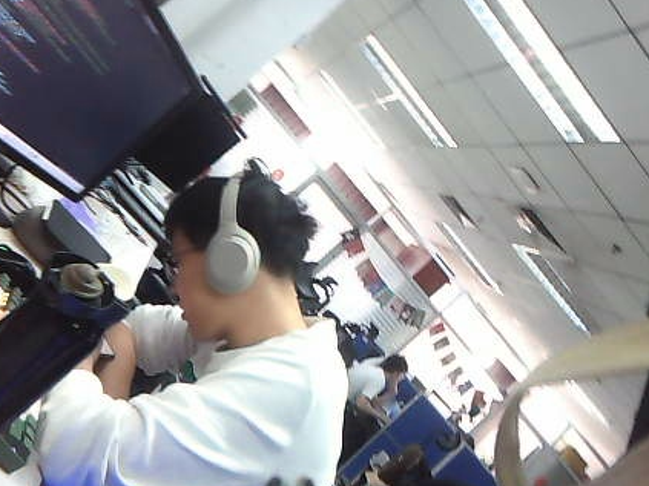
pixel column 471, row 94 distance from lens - 5.24 m
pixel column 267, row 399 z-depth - 0.92 m
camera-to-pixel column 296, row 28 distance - 4.42 m
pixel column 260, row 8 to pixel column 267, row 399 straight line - 3.77 m
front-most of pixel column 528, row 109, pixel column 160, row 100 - Pixel column 160, row 100
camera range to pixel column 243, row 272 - 1.06 m
